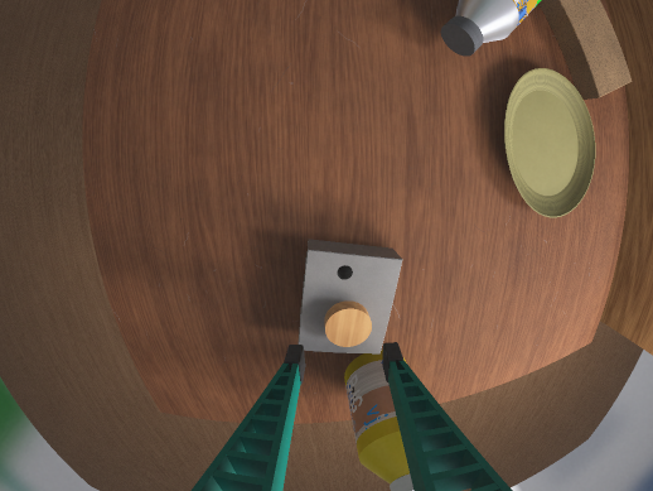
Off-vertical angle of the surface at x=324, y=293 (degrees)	90 deg
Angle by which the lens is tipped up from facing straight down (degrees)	17 deg
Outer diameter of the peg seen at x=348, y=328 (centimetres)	3.3 cm
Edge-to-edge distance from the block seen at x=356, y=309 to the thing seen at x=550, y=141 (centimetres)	11.6 cm
